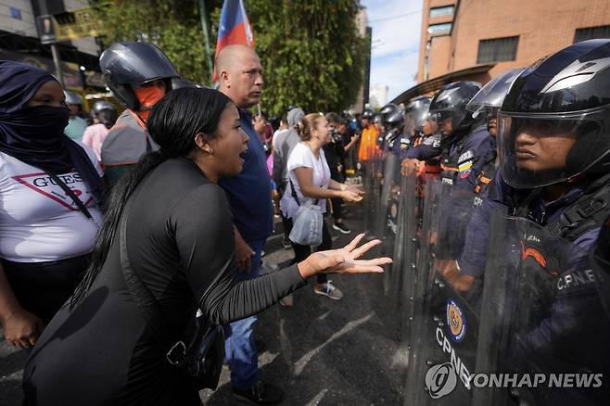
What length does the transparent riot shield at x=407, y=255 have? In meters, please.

Lengthwise, the transparent riot shield at x=407, y=255 comes in at around 0.833 meters.

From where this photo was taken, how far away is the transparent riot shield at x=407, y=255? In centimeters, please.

Measured from the camera, the transparent riot shield at x=407, y=255 is 166.2 centimeters away.

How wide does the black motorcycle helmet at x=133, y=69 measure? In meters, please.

Side to side, the width of the black motorcycle helmet at x=133, y=69 is about 0.258 meters.

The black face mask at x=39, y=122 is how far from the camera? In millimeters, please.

Along the camera's viewing axis, the black face mask at x=39, y=122 is 1061 millimeters out.

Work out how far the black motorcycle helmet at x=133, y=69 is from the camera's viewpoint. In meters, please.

Along the camera's viewing axis, the black motorcycle helmet at x=133, y=69 is 1.331 meters out.

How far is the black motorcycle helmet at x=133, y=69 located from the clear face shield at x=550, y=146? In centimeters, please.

The estimated distance from the clear face shield at x=550, y=146 to the black motorcycle helmet at x=133, y=69 is 136.7 centimeters.

